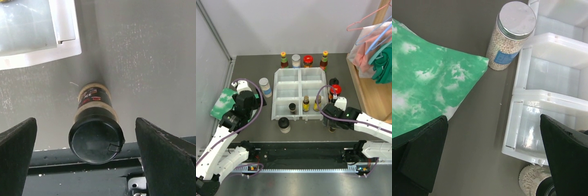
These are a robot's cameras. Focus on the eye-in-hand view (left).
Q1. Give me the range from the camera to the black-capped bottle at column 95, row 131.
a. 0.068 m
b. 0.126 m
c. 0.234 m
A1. b

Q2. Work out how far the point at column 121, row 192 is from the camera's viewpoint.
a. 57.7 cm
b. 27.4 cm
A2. b

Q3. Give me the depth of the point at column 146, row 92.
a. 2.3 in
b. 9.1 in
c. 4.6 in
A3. b

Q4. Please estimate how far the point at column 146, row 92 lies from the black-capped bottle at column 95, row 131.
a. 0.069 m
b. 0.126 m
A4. b

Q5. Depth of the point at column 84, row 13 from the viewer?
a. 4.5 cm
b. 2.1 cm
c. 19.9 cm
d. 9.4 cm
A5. c

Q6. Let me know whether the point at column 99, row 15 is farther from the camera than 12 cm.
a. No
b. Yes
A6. b

